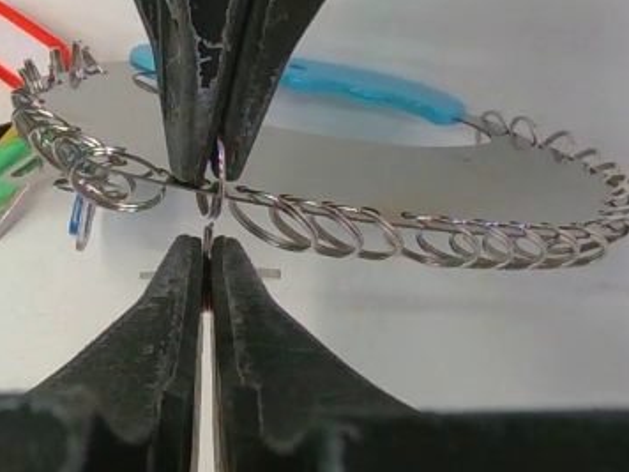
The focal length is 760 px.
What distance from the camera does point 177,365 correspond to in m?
0.09

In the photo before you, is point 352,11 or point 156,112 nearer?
point 156,112

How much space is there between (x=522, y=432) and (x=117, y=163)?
144 mm

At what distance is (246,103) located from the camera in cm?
14.1

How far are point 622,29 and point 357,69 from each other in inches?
4.43

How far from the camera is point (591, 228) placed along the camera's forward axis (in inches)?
7.84

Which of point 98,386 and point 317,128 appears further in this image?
point 317,128

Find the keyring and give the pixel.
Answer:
(449, 241)

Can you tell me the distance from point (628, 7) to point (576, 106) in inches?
1.94

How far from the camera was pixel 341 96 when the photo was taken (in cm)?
28.1

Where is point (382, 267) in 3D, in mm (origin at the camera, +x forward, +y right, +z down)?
(278, 23, 11)

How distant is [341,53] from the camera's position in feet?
0.92

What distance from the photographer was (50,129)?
0.17m

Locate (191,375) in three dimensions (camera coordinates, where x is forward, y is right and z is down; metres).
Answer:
(0.084, -0.014, 0.015)

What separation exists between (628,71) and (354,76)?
11.3 centimetres

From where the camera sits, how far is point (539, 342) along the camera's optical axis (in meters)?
0.29

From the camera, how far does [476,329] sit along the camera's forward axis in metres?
0.28

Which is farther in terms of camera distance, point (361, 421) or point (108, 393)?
point (108, 393)
